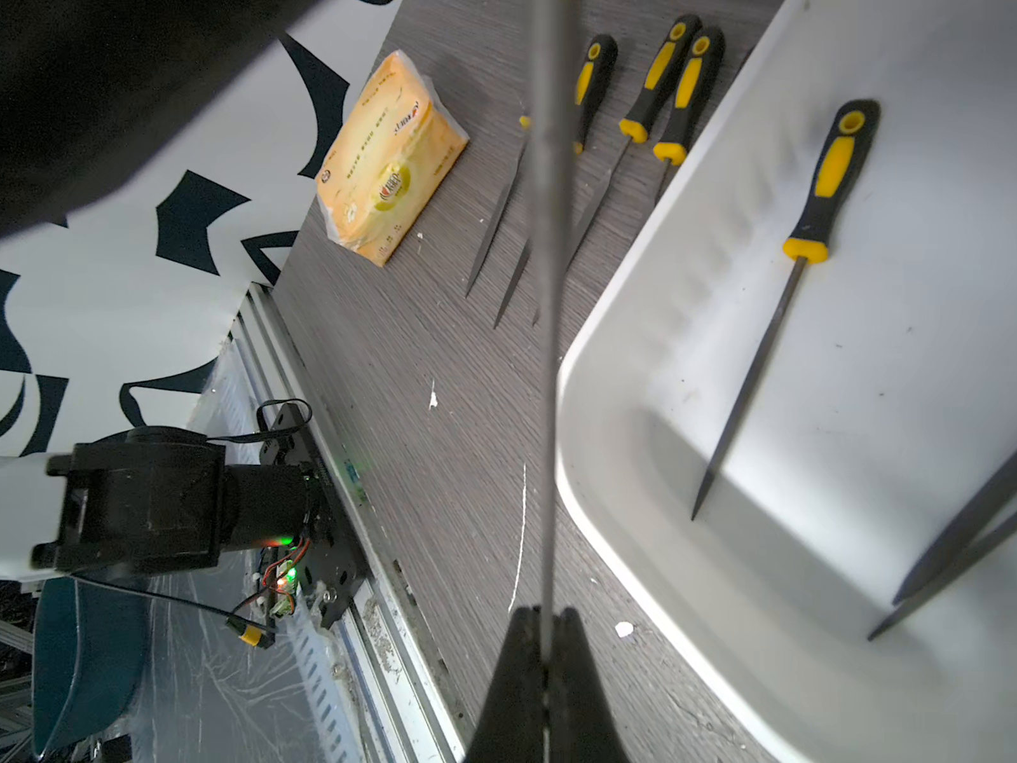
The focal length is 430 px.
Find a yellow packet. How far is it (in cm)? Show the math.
Location: (400, 141)
Endpoints: (333, 240), (433, 88)
Size in the image = sqrt((433 - 333)^2 + (240 - 88)^2) = 182 px
Actual size ≈ 13.4 cm
Depth = focal length * actual size / size in the image = 430 * 13.4 / 182 = 31.7 cm
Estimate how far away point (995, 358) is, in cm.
14.3
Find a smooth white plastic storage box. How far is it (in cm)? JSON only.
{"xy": [1015, 210], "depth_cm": 14.5}
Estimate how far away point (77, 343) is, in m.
0.48
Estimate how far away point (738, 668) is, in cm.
13.0
